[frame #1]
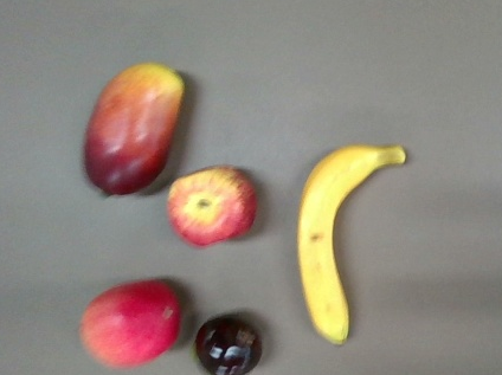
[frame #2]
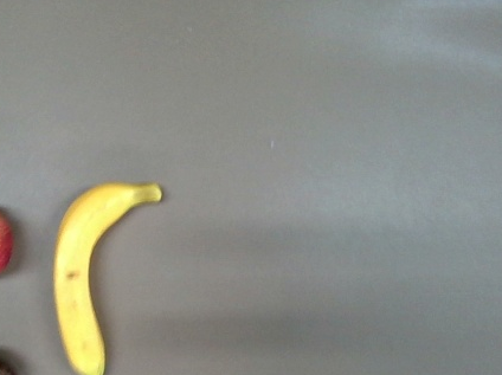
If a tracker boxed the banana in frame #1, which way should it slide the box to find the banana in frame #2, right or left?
left

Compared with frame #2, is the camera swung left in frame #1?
yes

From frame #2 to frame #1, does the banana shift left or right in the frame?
right

